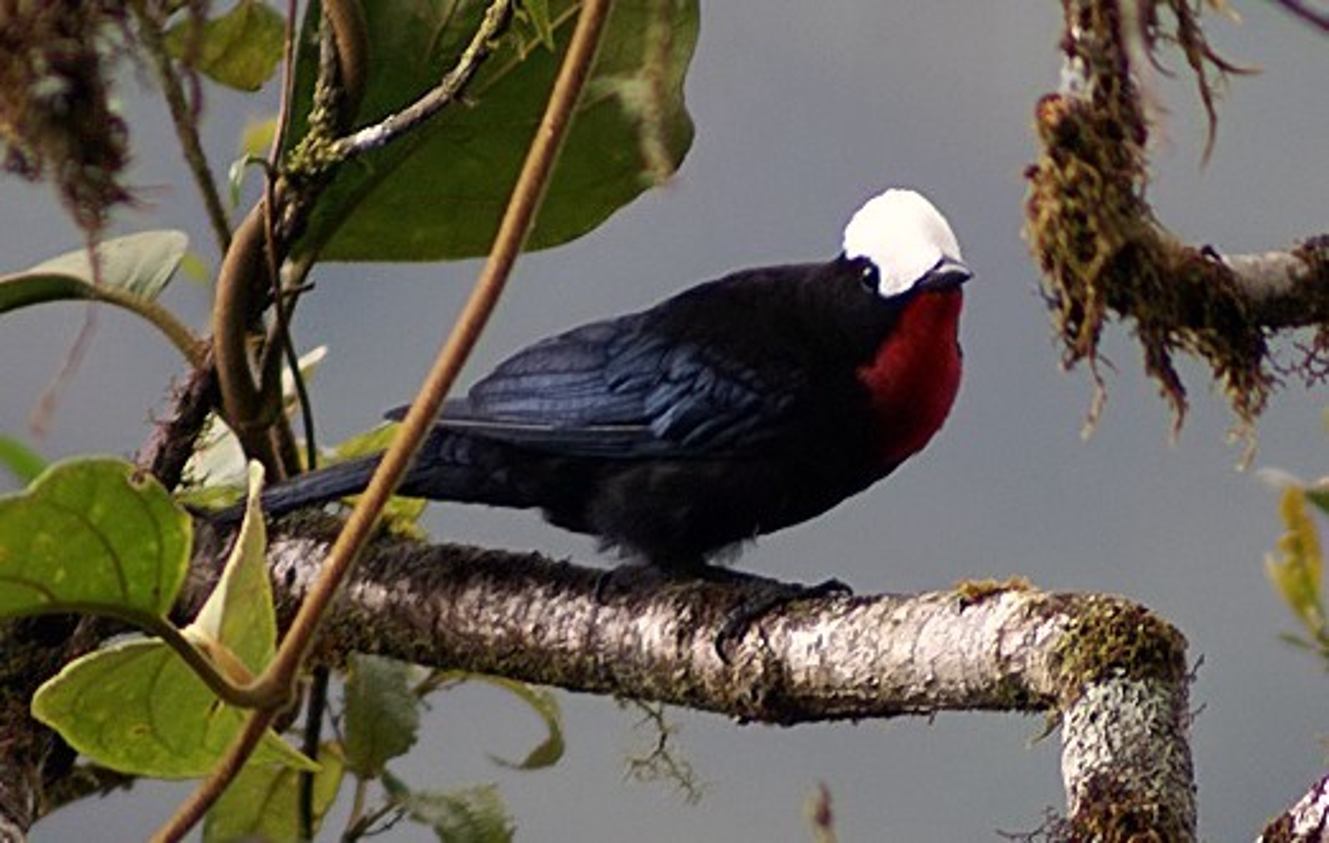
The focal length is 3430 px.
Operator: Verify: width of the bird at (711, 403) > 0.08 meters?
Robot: no
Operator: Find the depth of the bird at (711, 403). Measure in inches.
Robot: That's 30.2 inches.
